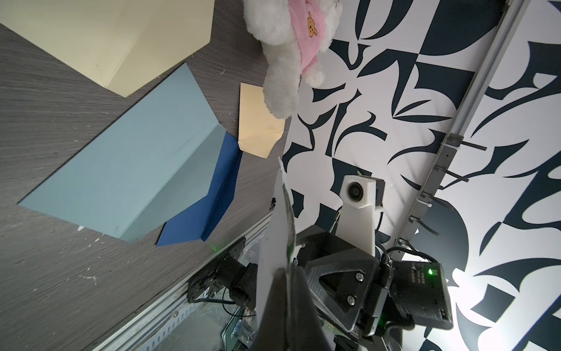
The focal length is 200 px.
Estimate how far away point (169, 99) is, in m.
0.27
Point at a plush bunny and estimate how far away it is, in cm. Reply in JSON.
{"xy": [279, 31], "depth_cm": 28.2}
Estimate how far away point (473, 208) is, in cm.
53.9
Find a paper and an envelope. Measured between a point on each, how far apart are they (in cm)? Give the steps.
Paper: pixel (139, 174), depth ~ 26.3 cm
Envelope: pixel (121, 40), depth ~ 19.9 cm
Gap across the image ~ 13.3 cm
Depth gap = 26.3 - 19.9 = 6.4 cm
Distance = sqrt(gap across the image**2 + depth gap**2) = sqrt(13.3**2 + 6.4**2) = 14.8 cm
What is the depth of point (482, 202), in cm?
52.9
